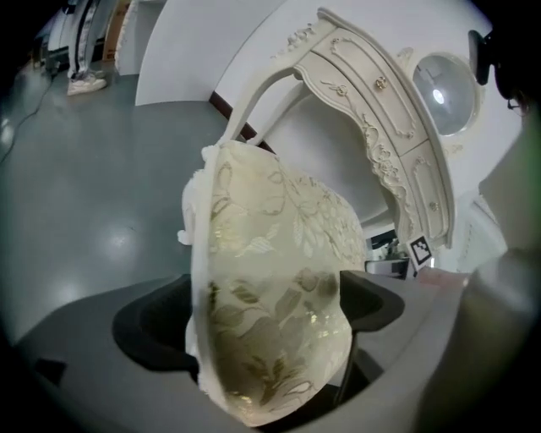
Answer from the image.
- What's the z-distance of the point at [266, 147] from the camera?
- 0.841 m.
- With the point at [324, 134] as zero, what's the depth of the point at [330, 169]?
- 0.103 m.
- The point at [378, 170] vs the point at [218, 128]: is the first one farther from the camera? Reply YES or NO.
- NO.
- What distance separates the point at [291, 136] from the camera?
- 0.735 m.
